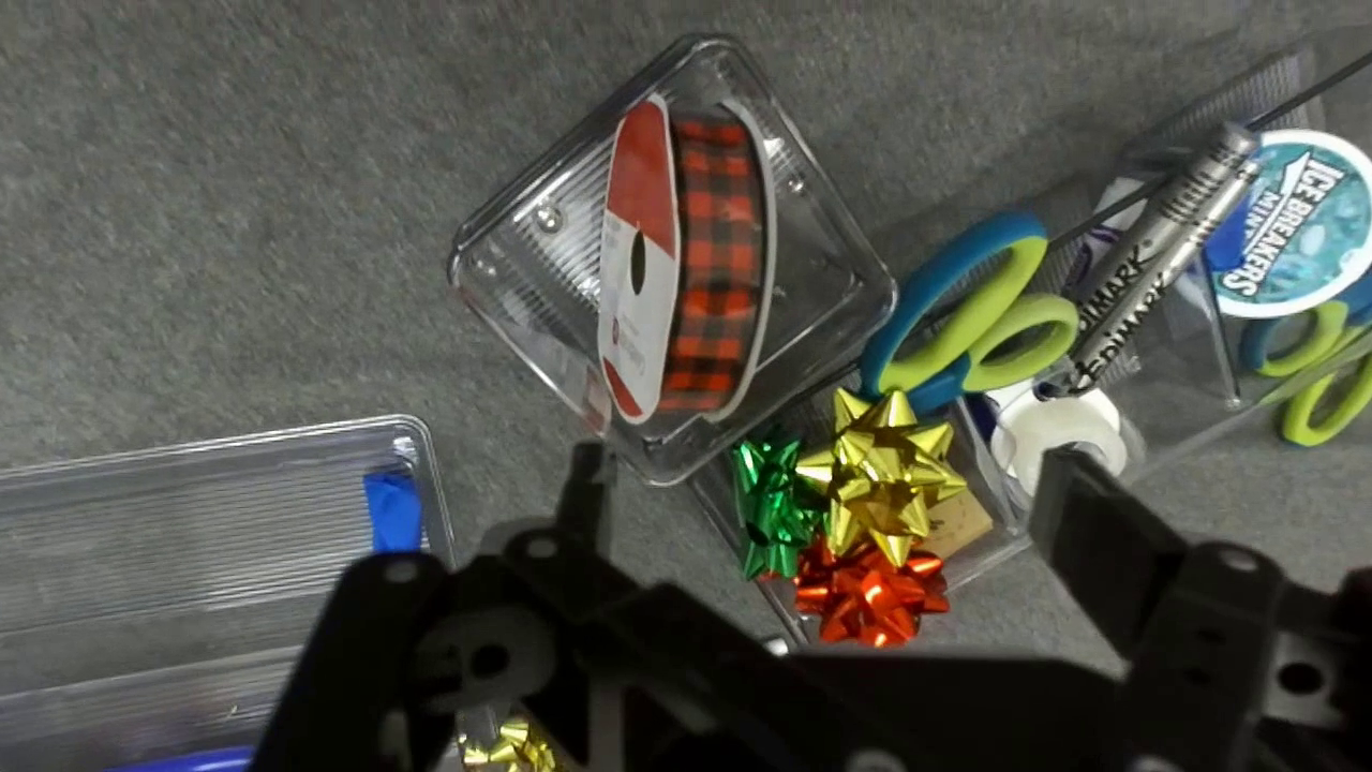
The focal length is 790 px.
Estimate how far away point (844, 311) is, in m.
0.243
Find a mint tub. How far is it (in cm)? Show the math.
Pixel: (1297, 220)
Endpoints: (1288, 130), (1288, 314)
Apparent size = 314 − 130 = 184 px
Actual size ≈ 7.7 cm
Depth = focal length × actual size / apparent size = 790 × 7.7 / 184 = 33.1 cm
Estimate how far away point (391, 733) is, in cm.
8.1
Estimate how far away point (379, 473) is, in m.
0.334
